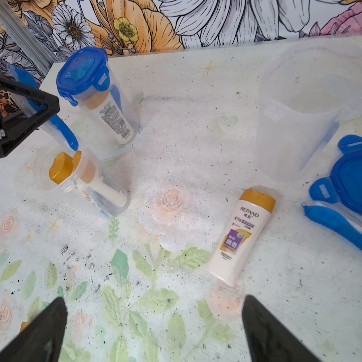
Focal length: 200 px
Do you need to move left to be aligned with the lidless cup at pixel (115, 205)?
Yes
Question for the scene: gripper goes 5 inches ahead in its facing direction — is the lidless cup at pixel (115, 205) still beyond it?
Yes
